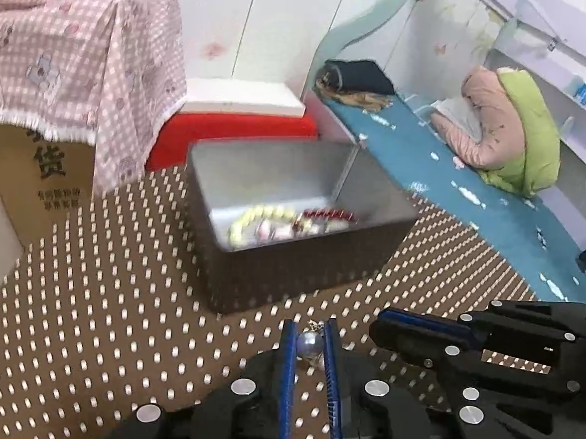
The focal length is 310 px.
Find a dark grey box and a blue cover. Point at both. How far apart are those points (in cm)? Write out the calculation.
Dark grey box: at (231, 174), depth ~ 22.1 cm
Blue cover: at (514, 224), depth ~ 107.9 cm
Gap across the image ~ 89.9 cm
Depth gap = 107.9 - 22.1 = 85.8 cm
Straight-line distance = sqrt(gap across the image**2 + depth gap**2) = sqrt(89.9**2 + 85.8**2) = 124.3 cm
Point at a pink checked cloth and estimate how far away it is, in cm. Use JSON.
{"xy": [85, 62], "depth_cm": 39.9}
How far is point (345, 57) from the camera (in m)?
1.35
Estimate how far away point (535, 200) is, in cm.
139.4
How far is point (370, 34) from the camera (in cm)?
127.4
